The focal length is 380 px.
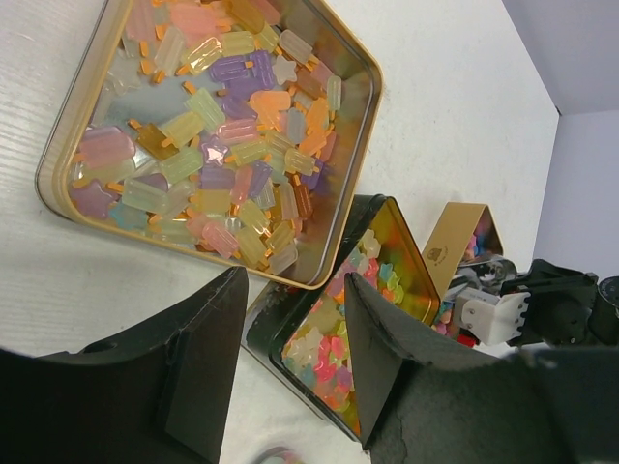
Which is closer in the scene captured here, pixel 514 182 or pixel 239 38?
pixel 239 38

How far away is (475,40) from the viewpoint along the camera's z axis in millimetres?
518

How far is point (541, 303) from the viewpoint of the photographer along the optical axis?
0.404m

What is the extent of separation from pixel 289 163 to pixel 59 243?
0.162 meters

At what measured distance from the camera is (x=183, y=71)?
0.772 ft

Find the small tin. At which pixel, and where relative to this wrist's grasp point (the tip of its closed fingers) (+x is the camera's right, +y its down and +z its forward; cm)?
(461, 242), offset (19.0, -1.0, 30.6)

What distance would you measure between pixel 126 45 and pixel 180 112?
0.151 feet

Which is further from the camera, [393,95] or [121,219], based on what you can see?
[393,95]

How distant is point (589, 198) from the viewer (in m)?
0.811

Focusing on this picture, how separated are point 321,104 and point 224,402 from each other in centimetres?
25.4

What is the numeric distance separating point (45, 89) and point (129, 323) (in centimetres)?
14.0

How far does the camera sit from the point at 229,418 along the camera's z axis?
0.301m

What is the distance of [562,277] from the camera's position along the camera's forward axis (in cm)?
42.9

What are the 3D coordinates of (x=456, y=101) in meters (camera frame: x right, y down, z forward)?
(0.196, -0.178, 0.498)

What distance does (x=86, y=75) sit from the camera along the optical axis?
18.1 cm

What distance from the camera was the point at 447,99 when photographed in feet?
1.586

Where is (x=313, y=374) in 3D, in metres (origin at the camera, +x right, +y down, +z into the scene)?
(0.006, 0.126, 0.347)

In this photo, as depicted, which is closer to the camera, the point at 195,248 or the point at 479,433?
the point at 479,433
